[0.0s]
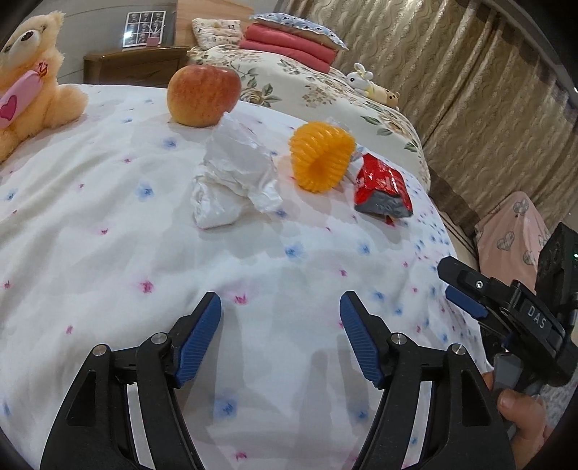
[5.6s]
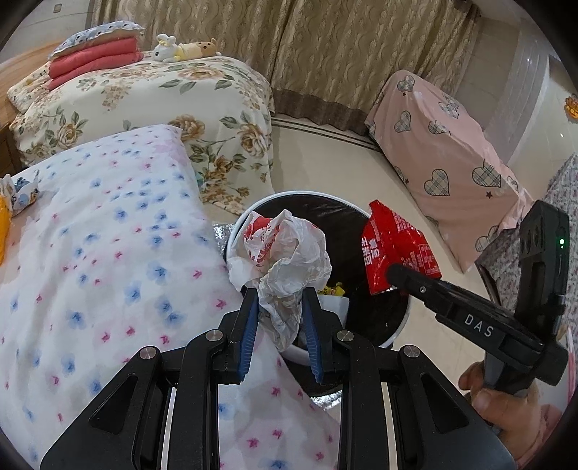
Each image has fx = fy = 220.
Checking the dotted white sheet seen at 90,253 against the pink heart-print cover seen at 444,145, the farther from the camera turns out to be the pink heart-print cover.
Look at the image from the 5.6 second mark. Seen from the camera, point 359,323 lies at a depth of 9.7 inches.
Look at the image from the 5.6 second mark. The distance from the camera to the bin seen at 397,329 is 6.9 inches.
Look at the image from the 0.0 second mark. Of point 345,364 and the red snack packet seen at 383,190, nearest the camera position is point 345,364.
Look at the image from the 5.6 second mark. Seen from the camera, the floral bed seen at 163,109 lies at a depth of 24.9 inches.
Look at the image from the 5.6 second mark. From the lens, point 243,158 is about 30.6 inches away.
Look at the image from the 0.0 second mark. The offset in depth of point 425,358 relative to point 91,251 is -1.6 inches.
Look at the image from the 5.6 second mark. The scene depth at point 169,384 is 2.5 inches.
